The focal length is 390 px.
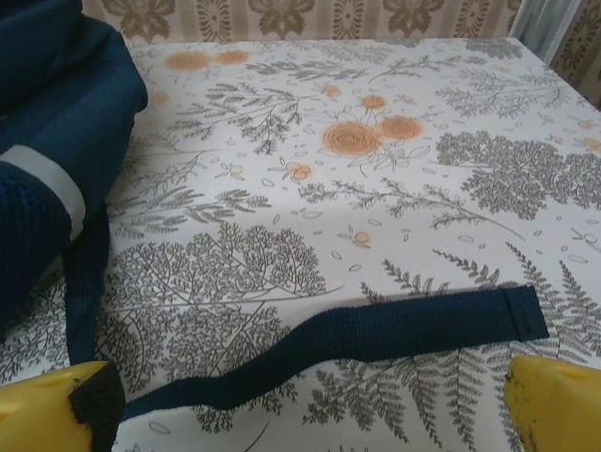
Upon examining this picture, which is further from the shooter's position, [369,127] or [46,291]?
[369,127]

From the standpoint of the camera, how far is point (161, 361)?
0.546 feet

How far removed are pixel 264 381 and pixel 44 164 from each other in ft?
0.415

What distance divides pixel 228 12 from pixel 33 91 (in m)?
0.263

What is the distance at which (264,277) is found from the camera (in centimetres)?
19.7

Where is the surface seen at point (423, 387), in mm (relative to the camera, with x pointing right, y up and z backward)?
(51, -68, -160)

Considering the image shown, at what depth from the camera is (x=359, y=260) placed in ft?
0.671

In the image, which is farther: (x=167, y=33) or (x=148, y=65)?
(x=167, y=33)

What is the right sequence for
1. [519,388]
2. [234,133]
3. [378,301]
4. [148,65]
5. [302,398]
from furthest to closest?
[148,65] → [234,133] → [378,301] → [302,398] → [519,388]

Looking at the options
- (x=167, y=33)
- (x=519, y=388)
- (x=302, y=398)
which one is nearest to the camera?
(x=519, y=388)

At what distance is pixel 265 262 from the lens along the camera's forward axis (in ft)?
0.666

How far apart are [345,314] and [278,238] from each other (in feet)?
0.194

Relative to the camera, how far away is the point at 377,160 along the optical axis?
0.862ft

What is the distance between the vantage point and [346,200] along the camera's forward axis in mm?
235

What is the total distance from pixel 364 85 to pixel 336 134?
7.8cm

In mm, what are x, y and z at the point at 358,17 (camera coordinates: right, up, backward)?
(62, 223, -414)

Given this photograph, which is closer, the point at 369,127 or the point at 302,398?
the point at 302,398

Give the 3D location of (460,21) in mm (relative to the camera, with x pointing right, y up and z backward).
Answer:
(179, 228, -427)

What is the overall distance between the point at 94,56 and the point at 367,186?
176 mm

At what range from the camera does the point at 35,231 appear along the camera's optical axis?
0.155m

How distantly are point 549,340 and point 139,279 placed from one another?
19.8 cm

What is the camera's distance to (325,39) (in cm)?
39.3

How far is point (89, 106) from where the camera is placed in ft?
0.619
